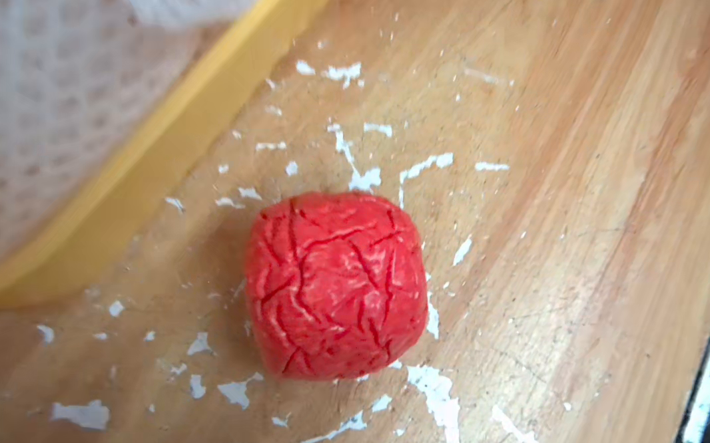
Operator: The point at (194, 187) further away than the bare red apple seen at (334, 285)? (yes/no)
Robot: Yes
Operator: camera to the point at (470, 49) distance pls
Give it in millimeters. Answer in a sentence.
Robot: From the lens, the point at (470, 49) is about 247 mm away.
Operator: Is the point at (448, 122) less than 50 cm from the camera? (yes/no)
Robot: Yes
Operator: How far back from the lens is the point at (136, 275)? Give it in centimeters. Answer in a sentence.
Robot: Along the camera's viewing axis, the point at (136, 275) is 20.2 cm out.
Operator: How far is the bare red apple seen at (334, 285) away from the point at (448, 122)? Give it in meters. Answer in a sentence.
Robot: The segment joining the bare red apple seen at (334, 285) and the point at (448, 122) has a length of 0.129 m.
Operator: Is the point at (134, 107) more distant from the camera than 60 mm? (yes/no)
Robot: Yes
